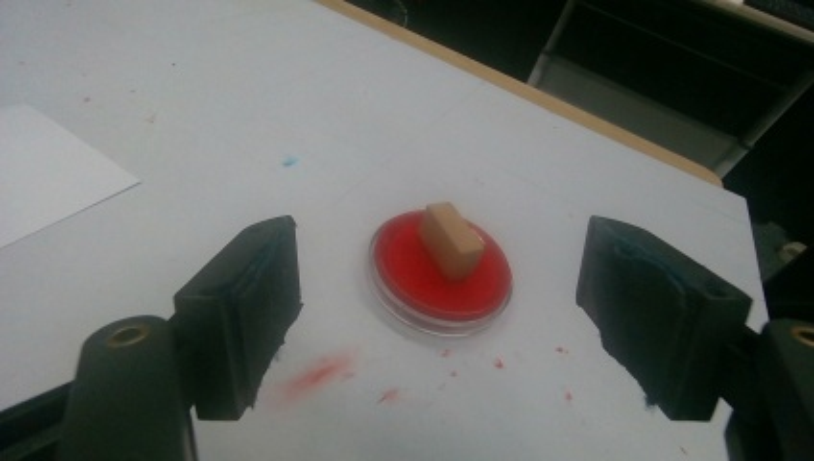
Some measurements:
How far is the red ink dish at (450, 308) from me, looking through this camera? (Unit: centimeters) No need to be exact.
20cm.
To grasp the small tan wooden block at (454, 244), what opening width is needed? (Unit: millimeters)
25mm.
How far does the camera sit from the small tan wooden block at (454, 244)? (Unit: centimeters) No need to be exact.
21cm.
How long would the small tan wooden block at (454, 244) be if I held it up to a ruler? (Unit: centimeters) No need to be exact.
4cm.
